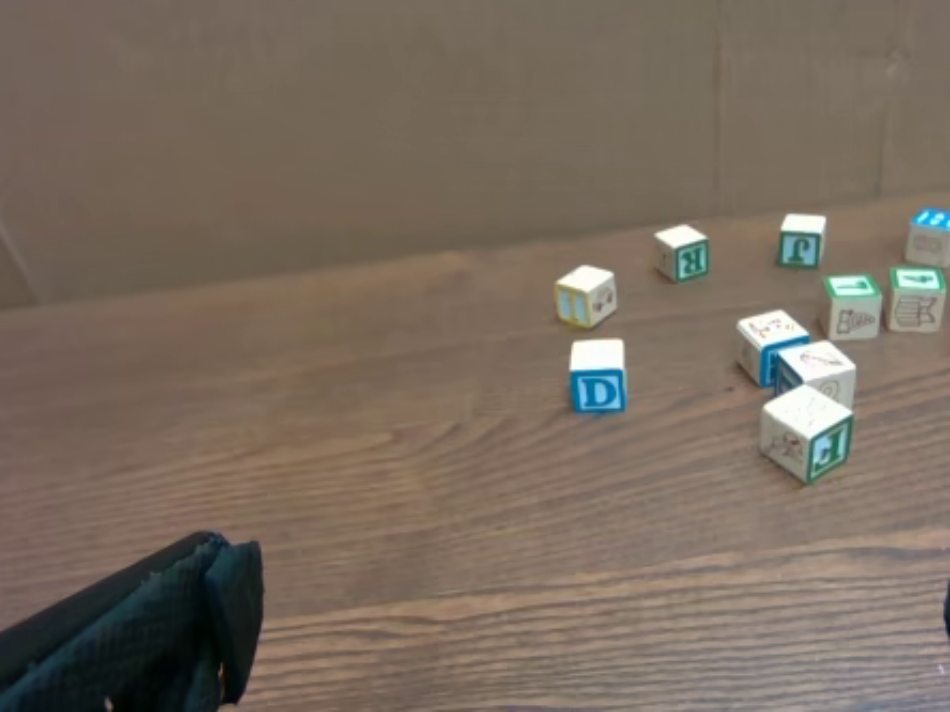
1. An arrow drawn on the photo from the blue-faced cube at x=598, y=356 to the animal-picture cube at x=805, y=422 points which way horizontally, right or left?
right
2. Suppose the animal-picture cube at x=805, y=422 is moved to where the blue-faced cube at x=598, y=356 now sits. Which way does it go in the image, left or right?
left
